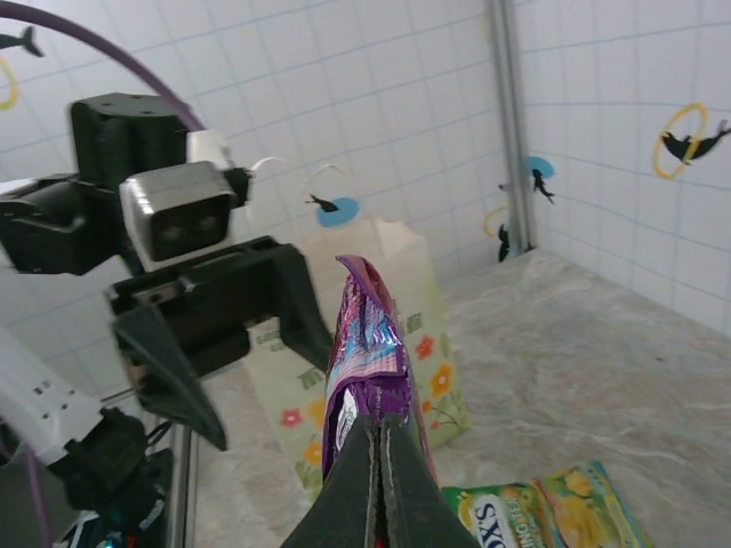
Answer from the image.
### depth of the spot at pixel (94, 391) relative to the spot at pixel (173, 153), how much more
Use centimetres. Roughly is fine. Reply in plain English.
In this image, the spot at pixel (94, 391) is behind the spot at pixel (173, 153) by roughly 53 cm.

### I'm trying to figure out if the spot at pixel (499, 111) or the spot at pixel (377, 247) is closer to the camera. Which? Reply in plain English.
Of the spot at pixel (499, 111) and the spot at pixel (377, 247), the shallower in depth is the spot at pixel (377, 247).

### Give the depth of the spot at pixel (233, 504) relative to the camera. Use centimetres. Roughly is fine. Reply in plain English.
The depth at the spot at pixel (233, 504) is 54 cm.

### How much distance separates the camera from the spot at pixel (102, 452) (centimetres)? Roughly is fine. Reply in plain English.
The spot at pixel (102, 452) is at a depth of 48 cm.

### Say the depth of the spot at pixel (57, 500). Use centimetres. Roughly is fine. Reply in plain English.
The depth of the spot at pixel (57, 500) is 61 cm.

